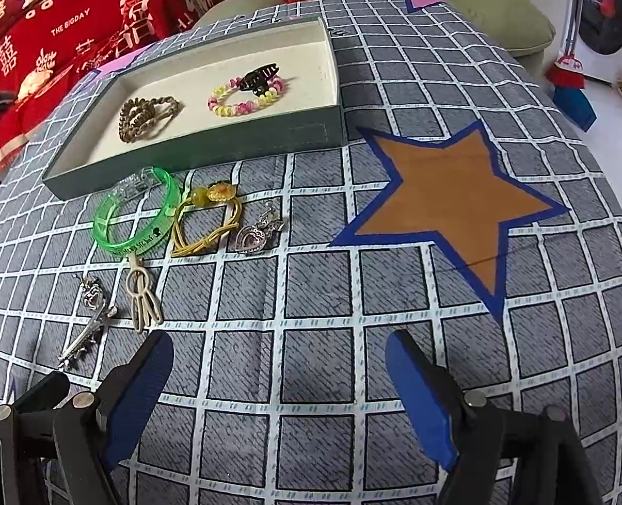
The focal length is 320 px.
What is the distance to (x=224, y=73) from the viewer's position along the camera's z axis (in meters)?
0.31

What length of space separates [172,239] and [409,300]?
0.15m

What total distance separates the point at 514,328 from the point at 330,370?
3.84 inches

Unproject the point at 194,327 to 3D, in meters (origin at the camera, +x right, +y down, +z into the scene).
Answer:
(-0.063, 0.042, 0.164)

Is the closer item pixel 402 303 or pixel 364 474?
pixel 364 474

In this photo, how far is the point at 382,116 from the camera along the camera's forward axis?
0.749 feet

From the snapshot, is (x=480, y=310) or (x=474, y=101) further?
(x=474, y=101)

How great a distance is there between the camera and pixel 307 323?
155 mm

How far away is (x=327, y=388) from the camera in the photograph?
0.452 feet

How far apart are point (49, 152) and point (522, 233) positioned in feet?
1.82

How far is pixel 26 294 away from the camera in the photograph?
19.8cm

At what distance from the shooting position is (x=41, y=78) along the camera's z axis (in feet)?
3.46

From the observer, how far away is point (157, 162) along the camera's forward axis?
0.22m

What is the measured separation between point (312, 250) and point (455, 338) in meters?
0.09

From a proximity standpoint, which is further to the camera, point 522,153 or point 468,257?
point 522,153

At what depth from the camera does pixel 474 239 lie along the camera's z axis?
16.5 centimetres

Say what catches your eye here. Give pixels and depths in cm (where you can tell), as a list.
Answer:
- grey-green tray [204,147]: 21.2 cm
- pink-yellow bead bracelet [243,98]
- brown bead bracelet [145,116]
- orange star [452,199]: 18.0 cm
- green bangle [134,214]
- beige clip [142,294]: 17.5 cm

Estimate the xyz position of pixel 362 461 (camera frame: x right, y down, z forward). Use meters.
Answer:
(0.025, 0.092, 0.118)
